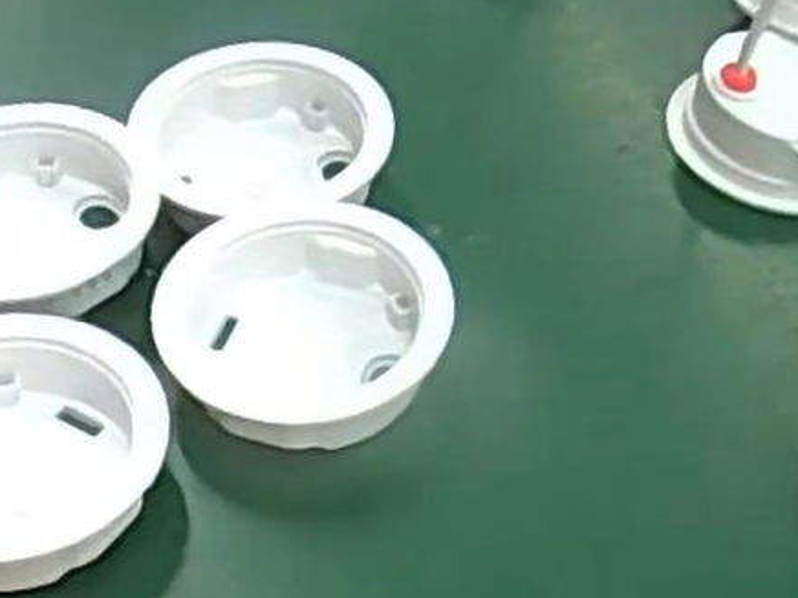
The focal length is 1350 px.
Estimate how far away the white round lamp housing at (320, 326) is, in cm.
34.5
